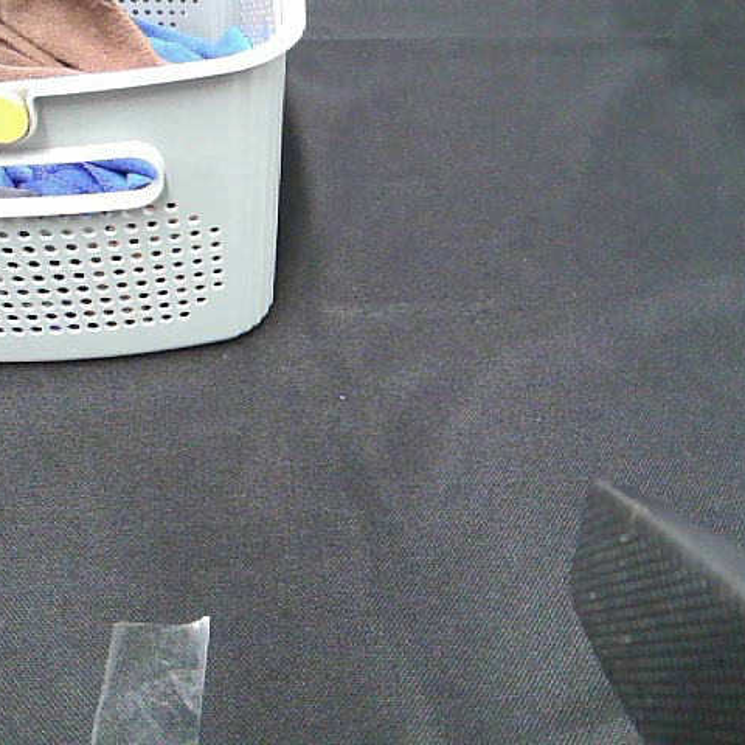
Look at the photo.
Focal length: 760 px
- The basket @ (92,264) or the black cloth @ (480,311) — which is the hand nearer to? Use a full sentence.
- Between the basket @ (92,264) and the black cloth @ (480,311), the closer to the fingers is the basket.
